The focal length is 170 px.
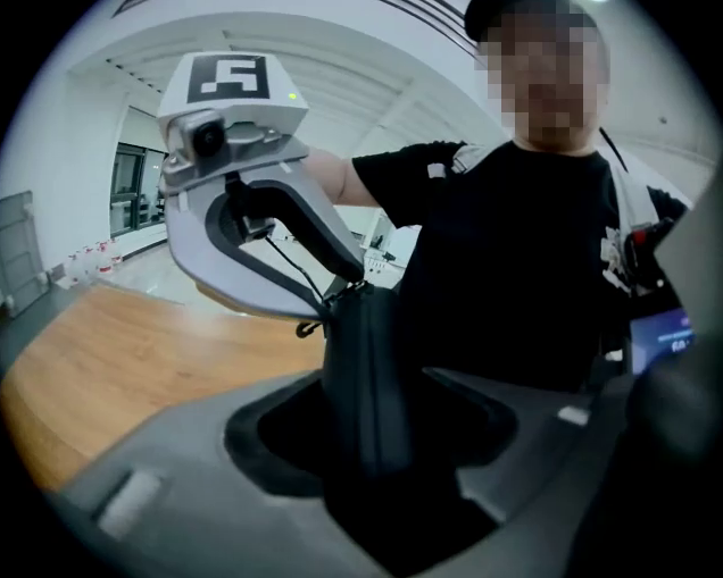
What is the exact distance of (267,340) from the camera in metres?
0.449

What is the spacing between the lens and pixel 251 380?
0.326 m

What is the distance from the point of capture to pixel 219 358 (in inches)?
13.17

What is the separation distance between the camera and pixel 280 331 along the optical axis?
0.500m

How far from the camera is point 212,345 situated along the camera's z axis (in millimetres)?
351

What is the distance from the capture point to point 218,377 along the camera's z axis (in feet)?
0.965
